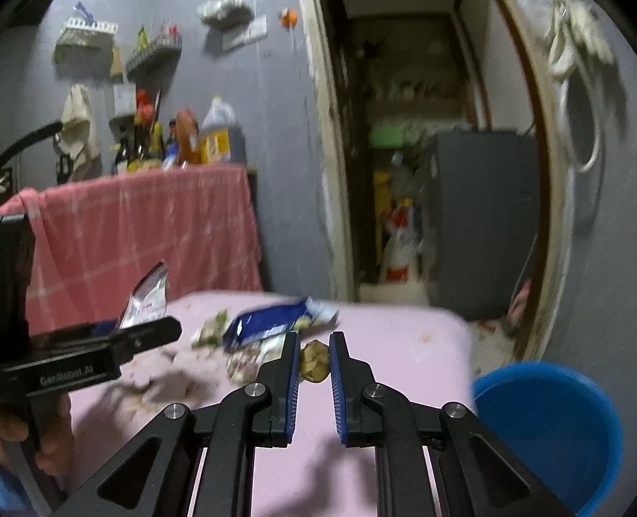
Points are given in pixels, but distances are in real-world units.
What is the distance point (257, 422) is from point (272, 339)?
8.38 inches

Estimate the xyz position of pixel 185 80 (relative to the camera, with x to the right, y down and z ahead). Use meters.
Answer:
(-0.491, -0.684, 0.721)

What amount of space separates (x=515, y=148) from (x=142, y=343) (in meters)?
1.26

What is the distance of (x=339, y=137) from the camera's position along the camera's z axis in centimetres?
70.3

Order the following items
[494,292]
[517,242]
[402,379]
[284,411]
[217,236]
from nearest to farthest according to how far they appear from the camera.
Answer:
[284,411]
[402,379]
[217,236]
[517,242]
[494,292]

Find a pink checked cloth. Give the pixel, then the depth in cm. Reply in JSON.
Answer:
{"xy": [142, 235], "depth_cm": 38.8}

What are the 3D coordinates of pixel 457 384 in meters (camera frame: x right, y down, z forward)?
(0.121, 0.106, 0.182)

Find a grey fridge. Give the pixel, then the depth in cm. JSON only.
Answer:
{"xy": [483, 218], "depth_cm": 91.7}

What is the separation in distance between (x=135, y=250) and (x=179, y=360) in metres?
0.24

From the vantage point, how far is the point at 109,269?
0.32 m

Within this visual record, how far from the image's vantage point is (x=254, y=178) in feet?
2.51

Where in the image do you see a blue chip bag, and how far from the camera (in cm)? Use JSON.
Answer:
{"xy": [270, 324], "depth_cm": 27.8}

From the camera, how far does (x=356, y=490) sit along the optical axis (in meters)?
0.11

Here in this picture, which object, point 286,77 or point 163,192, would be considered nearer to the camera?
point 163,192

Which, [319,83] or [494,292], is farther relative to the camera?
[494,292]

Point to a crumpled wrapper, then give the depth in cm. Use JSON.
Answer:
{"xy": [244, 363], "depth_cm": 20.1}

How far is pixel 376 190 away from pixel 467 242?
73.9cm

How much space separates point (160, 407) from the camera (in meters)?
0.17

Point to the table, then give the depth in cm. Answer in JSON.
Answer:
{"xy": [399, 342], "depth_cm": 25.3}

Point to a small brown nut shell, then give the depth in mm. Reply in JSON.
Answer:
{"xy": [314, 363], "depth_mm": 106}

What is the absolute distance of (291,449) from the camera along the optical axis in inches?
5.58

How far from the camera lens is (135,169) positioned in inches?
24.79

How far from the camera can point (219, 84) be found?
2.281 feet
